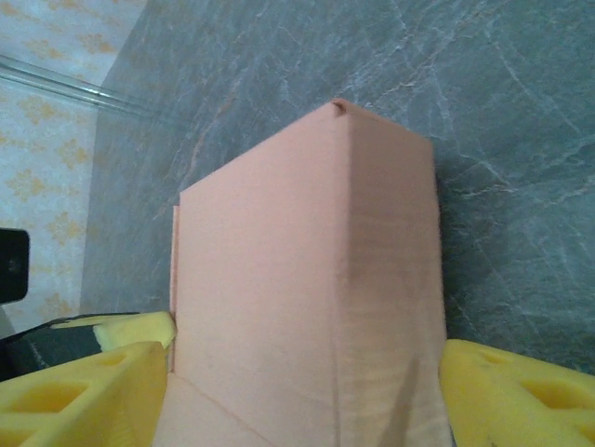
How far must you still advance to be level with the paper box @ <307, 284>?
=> 0.015 m
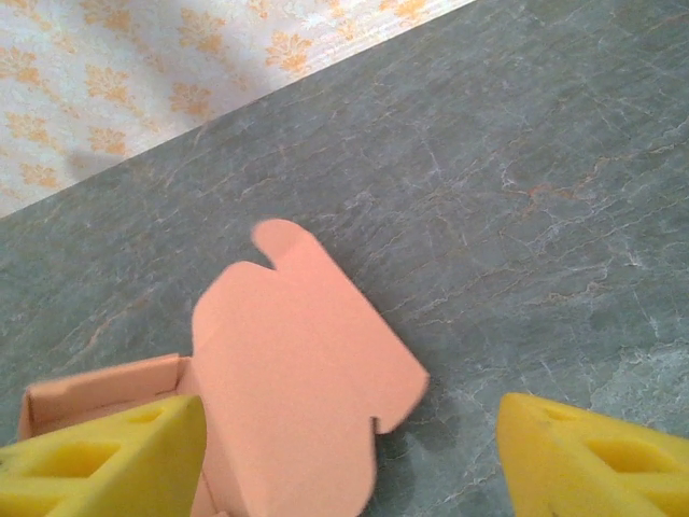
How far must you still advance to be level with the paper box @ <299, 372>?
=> 0.161 m
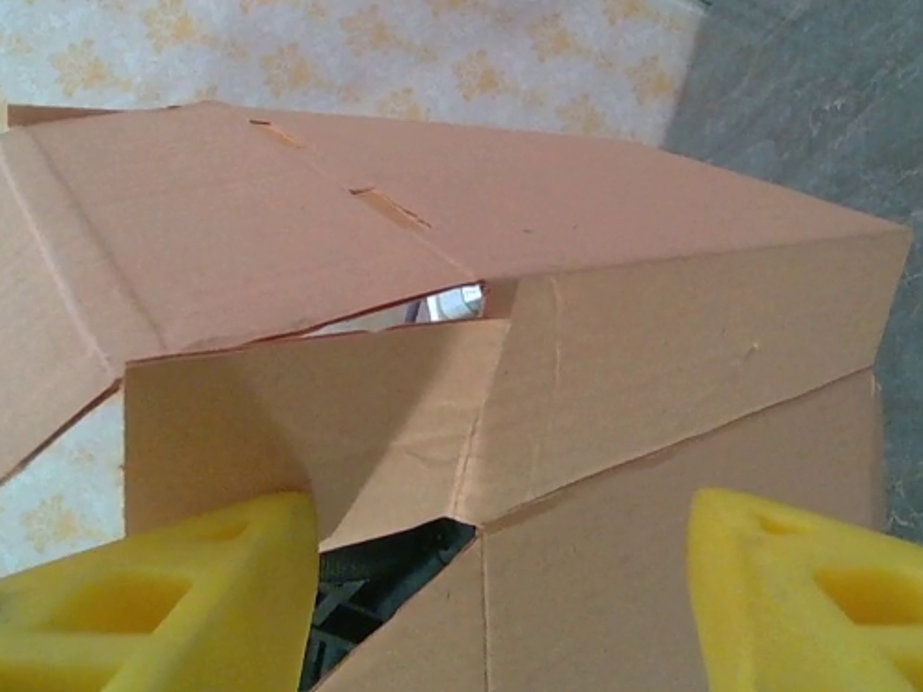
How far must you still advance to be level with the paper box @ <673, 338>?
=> 0.046 m
